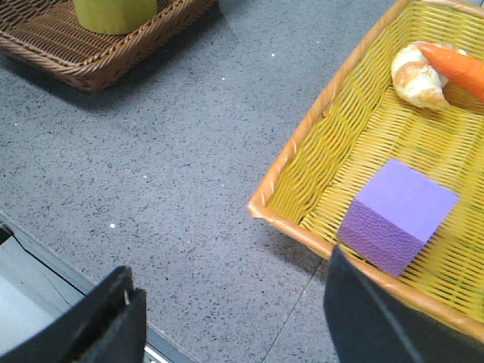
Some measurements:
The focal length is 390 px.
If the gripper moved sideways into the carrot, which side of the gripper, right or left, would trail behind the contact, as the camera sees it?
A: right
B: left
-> B
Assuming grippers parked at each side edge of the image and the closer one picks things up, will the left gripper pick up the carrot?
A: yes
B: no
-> B
